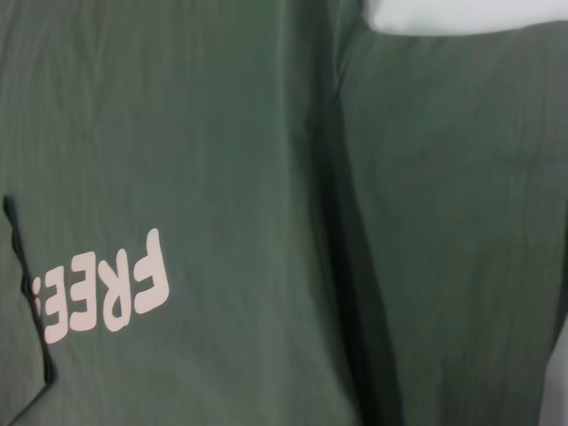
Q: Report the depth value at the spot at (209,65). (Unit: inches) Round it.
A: 12
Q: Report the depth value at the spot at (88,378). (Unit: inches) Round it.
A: 14
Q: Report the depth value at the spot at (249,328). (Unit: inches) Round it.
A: 10
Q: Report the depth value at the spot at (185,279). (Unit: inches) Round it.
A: 12
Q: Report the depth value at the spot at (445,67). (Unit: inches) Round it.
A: 8
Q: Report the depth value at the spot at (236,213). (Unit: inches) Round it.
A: 11
